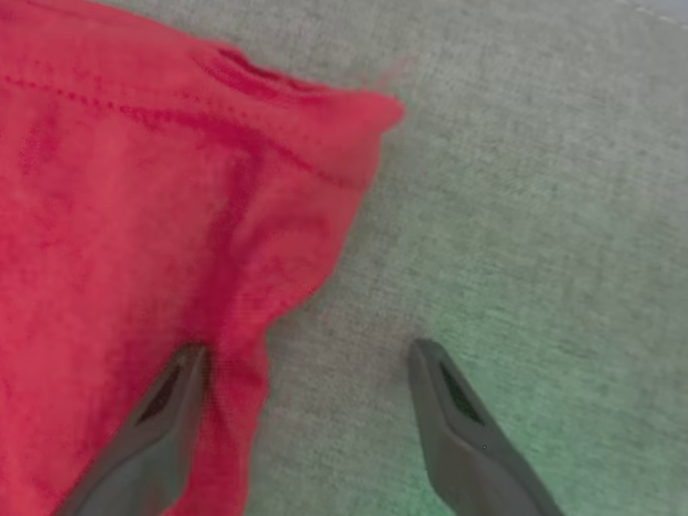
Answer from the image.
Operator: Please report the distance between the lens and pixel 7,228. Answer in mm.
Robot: 104 mm
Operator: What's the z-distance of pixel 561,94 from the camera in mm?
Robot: 127 mm
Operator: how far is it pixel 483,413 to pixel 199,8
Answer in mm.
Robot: 111 mm
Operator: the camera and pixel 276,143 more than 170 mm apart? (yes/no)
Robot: No
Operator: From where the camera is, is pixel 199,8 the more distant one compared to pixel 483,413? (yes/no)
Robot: Yes
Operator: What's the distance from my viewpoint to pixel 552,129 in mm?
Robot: 126 mm
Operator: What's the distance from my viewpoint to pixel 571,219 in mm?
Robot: 124 mm
